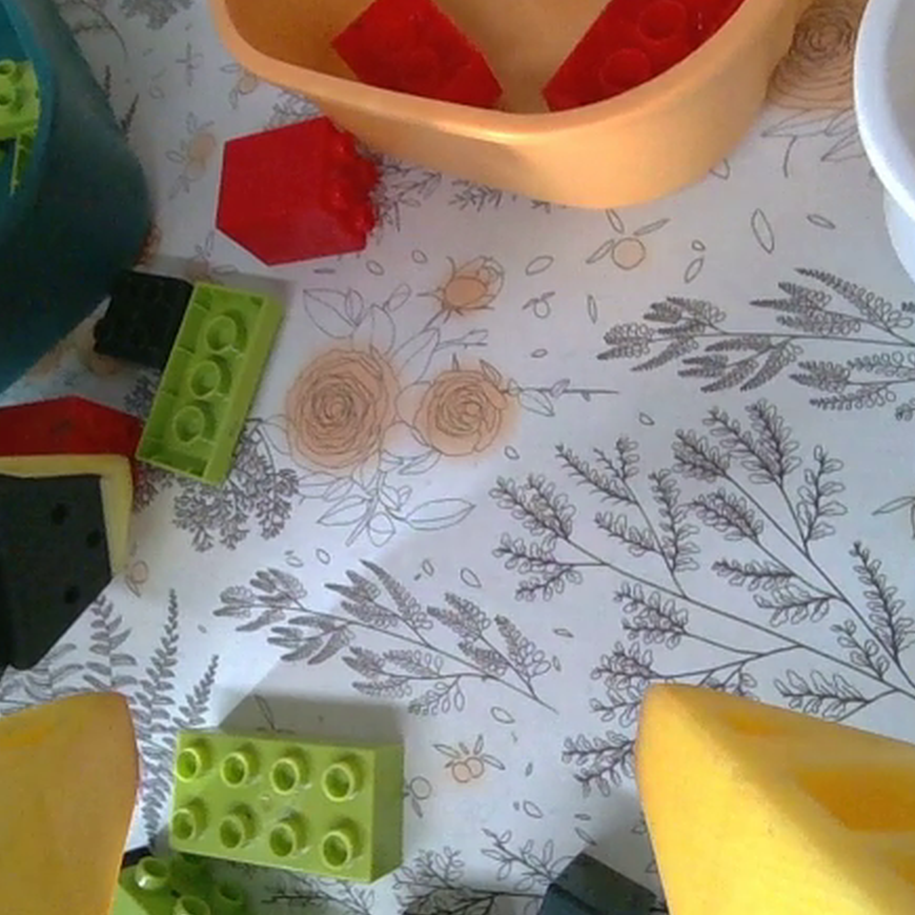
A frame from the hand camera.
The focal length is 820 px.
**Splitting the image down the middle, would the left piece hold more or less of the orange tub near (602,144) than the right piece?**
less

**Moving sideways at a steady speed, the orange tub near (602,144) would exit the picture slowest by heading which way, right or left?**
left

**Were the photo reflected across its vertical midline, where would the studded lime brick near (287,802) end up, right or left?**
right

